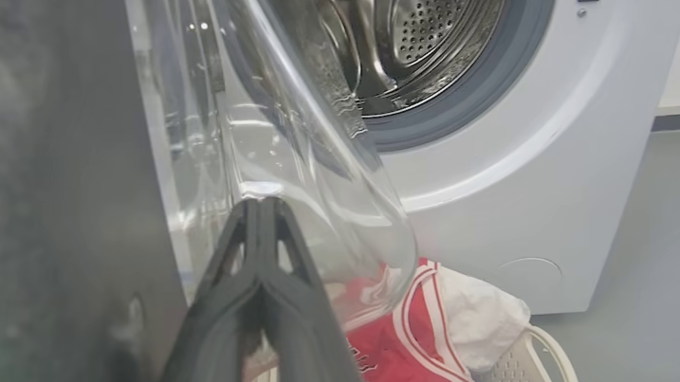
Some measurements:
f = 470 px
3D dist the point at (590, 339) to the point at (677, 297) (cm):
19
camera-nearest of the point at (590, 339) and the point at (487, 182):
point at (487, 182)
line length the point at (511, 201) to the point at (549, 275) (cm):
15
